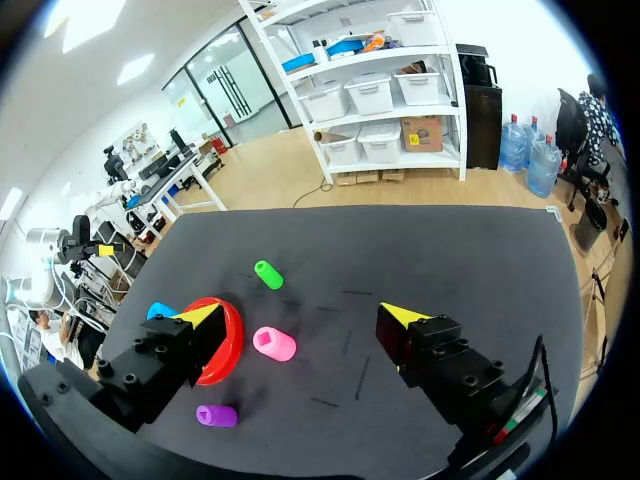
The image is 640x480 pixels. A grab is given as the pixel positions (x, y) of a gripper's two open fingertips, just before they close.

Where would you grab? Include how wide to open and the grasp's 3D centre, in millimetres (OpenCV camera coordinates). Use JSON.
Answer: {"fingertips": [[267, 363], [285, 327]], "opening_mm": 58, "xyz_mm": [-42, 149, 252]}

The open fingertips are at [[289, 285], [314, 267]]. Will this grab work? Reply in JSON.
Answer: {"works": false, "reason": "misses"}

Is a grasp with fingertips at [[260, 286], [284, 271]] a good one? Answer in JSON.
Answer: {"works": true}

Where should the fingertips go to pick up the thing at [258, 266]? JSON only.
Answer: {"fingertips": [[261, 287], [281, 268]]}

